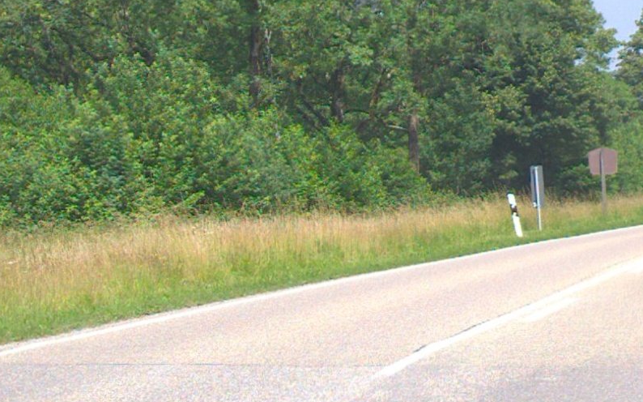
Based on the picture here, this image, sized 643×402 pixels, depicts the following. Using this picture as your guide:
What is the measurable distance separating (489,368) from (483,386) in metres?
1.43

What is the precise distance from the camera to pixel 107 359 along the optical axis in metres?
22.4

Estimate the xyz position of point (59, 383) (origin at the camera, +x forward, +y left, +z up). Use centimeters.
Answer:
(1974, 186, -129)

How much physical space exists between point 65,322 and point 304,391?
26.1 ft

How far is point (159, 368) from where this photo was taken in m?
21.3

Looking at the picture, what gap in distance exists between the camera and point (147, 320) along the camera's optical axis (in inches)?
1060

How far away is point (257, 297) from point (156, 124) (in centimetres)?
4310

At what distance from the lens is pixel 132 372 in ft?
67.5

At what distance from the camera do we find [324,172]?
78741 mm

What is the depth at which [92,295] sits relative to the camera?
29.0 m

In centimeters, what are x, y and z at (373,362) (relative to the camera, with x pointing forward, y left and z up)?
(2142, -40, -124)

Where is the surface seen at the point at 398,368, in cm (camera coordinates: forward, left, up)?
(2096, -58, -125)

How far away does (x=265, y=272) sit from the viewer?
36.2 meters

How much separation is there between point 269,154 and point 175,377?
5429 cm

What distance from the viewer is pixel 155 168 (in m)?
71.3

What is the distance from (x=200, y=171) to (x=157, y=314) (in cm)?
4632

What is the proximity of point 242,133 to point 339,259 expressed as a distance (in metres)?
33.6

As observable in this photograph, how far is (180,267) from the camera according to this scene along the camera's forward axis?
32.0 metres
